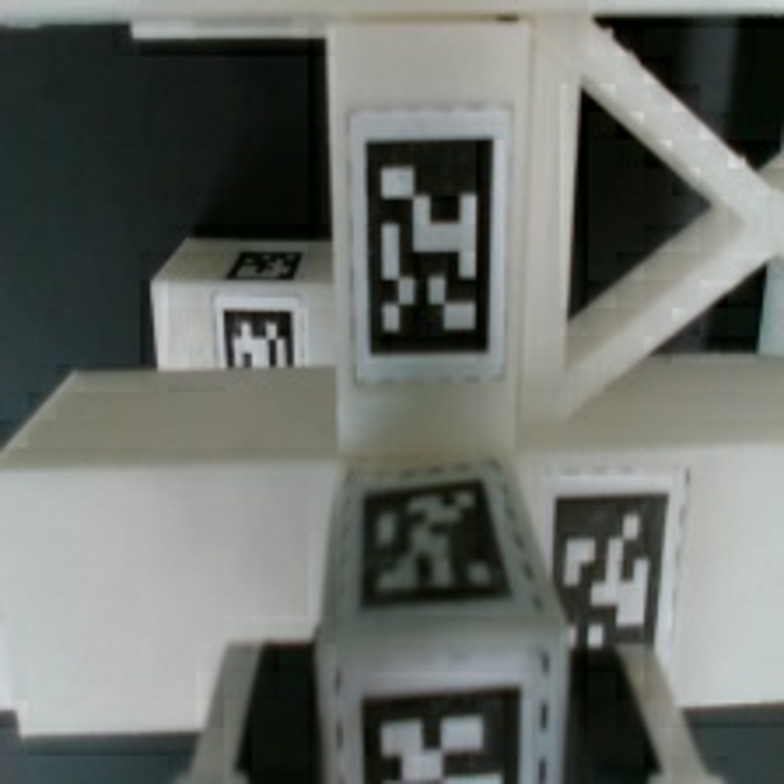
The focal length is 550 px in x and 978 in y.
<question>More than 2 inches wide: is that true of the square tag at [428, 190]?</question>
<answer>no</answer>
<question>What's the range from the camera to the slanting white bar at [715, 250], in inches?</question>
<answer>3.8 inches</answer>
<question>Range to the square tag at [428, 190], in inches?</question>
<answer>3.4 inches</answer>
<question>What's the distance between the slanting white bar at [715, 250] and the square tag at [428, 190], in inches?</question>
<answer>2.1 inches</answer>
